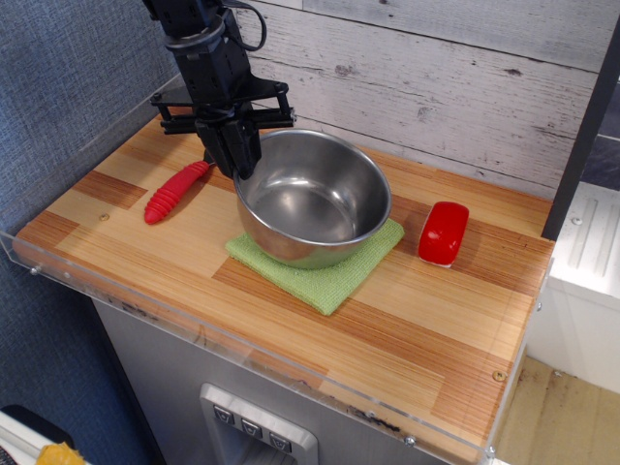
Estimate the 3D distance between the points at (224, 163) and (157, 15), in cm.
10.9
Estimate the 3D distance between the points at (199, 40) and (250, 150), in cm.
8.6
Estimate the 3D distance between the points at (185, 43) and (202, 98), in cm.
4.4
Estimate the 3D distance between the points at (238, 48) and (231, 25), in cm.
1.7
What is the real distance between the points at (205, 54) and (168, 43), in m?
0.024
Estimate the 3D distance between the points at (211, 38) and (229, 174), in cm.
10.6
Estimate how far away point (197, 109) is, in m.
0.413
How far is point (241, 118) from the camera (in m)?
0.397
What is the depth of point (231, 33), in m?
0.392
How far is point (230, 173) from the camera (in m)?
0.436
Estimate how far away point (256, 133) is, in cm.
43.0
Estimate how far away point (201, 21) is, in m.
0.358
